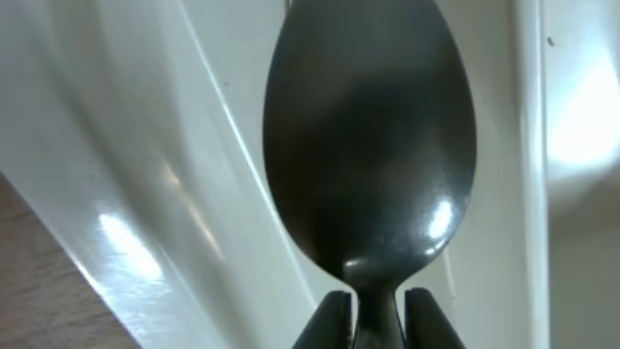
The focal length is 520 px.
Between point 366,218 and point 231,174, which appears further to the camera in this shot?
point 231,174

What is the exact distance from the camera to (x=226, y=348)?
138 millimetres

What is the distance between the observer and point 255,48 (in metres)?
0.134

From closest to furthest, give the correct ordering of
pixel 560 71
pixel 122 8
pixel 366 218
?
pixel 366 218 < pixel 122 8 < pixel 560 71

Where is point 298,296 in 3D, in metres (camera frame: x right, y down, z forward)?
(-0.003, 0.043, 0.189)

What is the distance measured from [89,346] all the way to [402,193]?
155 mm

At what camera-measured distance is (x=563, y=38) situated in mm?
134

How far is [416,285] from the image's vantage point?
0.183m

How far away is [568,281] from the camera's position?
180 mm

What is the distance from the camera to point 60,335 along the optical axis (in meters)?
0.192

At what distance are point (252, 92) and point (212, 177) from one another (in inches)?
1.08

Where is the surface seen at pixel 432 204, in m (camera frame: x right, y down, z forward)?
(0.021, 0.005, 0.086)

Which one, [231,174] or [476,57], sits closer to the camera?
[476,57]

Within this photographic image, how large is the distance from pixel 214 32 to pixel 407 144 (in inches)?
2.69

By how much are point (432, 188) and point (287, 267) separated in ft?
0.339

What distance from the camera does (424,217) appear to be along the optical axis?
3.40 inches

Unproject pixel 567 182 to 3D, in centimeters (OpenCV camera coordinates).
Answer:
(8.8, 0.3, 16.6)

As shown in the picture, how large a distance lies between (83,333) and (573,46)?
0.186 meters

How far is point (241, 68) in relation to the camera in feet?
0.450

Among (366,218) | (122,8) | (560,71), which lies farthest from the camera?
(560,71)

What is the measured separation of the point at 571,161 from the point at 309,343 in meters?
0.126

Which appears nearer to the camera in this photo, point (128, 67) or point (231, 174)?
point (128, 67)

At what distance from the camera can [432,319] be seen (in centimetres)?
7.8
